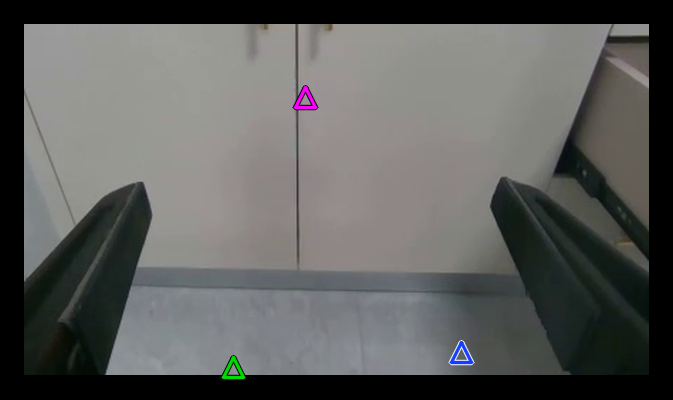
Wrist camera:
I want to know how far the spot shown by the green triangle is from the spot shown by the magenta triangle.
~0.485 metres
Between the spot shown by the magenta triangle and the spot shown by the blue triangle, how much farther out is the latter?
~0.220 metres
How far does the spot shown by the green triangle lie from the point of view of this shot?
~0.800 metres
